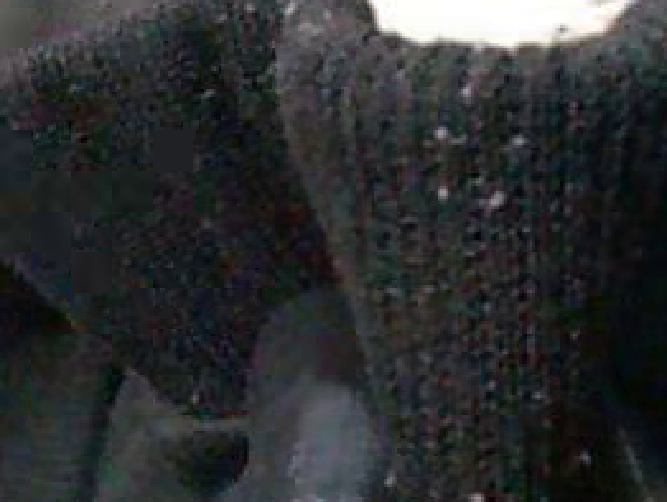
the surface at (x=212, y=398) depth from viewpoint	116mm
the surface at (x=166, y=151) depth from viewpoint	102mm
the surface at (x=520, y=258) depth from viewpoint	56mm
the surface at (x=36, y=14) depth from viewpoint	289mm
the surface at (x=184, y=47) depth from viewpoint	98mm
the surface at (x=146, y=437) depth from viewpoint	138mm
